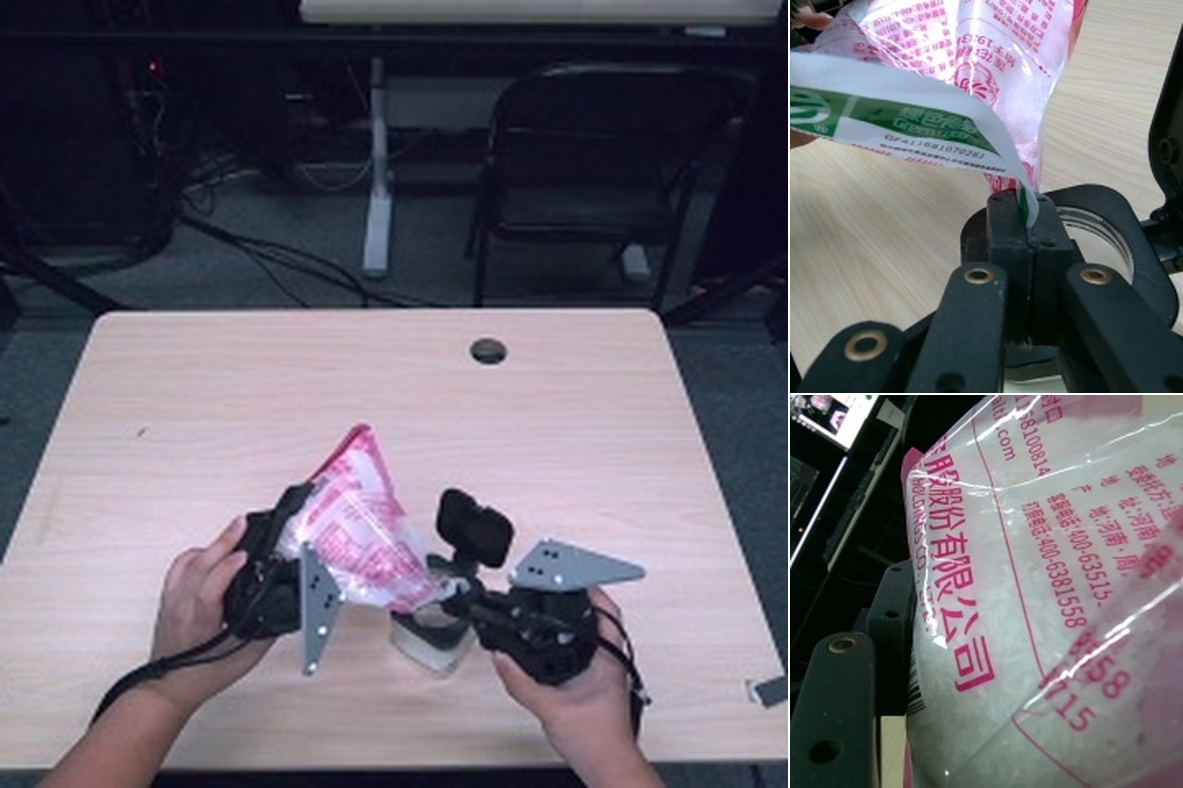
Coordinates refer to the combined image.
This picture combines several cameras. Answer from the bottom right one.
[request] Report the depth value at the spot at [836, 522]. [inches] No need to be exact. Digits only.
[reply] 56
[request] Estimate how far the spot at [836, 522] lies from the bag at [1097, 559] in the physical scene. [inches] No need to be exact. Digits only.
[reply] 60
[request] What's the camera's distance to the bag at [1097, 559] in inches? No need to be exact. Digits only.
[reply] 3
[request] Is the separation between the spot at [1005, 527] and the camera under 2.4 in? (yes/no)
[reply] No
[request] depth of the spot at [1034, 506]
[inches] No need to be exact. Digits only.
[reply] 4
